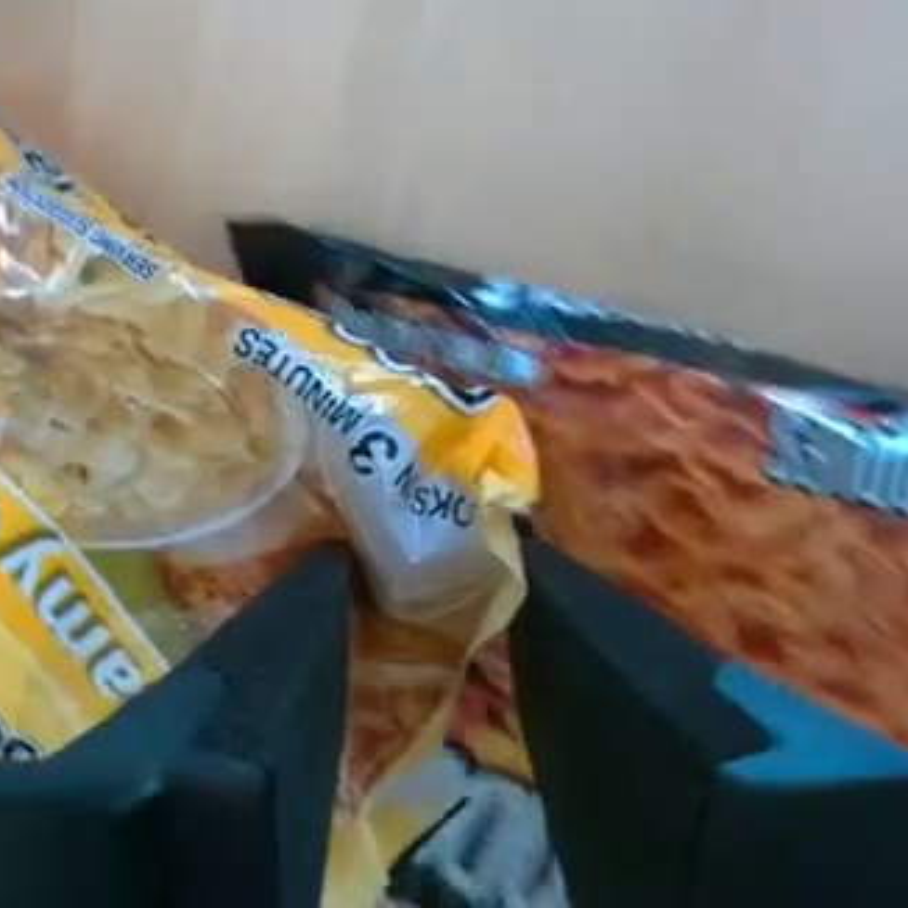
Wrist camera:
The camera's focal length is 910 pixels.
> For someone opposite the camera, to bring the yellow noodle packet near (43, 463) closer to the dark packets near (889, 533), should I say move it to your left or right?
left
> Rotate the picture so its right edge becomes the top. Is the yellow noodle packet near (43, 463) now above or below the dark packets near (889, 533)?
below
